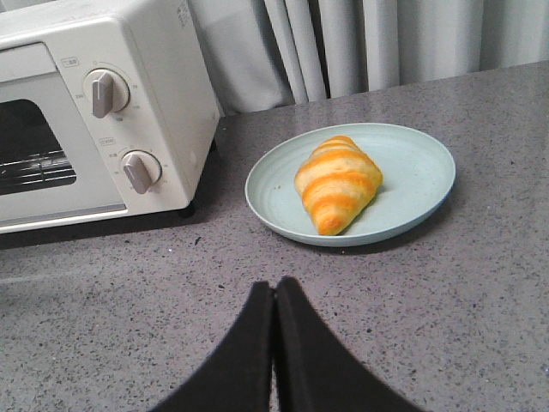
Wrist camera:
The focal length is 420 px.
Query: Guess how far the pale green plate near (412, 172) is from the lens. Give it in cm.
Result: 42.4 cm
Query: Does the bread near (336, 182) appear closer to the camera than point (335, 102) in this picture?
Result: yes
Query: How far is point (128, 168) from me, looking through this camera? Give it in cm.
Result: 37.1 cm
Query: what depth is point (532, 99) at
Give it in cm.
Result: 50.4 cm
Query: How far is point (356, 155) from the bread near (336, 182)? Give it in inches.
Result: 1.4 in
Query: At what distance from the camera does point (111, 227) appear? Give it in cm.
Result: 45.5 cm
